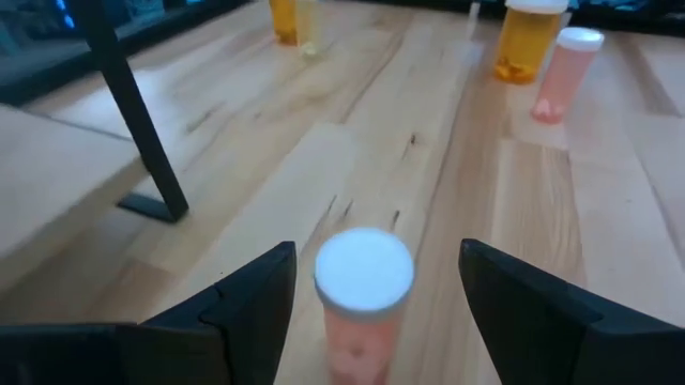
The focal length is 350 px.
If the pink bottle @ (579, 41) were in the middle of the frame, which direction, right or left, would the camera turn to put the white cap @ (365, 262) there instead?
left
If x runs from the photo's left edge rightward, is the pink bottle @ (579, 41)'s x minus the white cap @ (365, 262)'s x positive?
yes
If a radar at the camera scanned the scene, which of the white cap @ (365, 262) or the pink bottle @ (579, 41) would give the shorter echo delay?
the white cap
